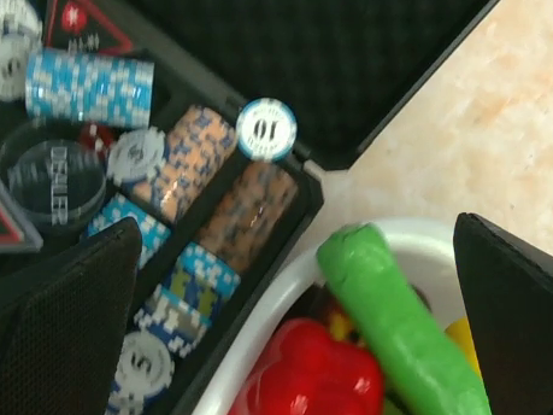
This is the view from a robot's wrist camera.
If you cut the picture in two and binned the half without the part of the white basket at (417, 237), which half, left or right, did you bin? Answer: left
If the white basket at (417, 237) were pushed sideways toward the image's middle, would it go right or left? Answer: left
